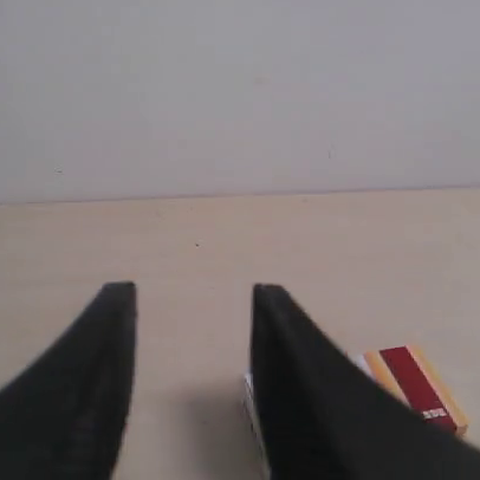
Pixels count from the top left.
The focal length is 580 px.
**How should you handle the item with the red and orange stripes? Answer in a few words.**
Gently, without crushing it

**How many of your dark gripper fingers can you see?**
You can see two dark gripper fingers.

**Which horizontal and vertical shift centers the end effector on the spot @ (416,383) (inches)? Answer in JSON. Positive means right and up.**
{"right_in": 5.4, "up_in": -7.2}

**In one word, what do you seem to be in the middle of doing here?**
Grasping

**Question for the scene: gripper goes 11 inches ahead in its facing direction — is the spot @ (416,383) still beyond it? Answer in JSON.**
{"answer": false}

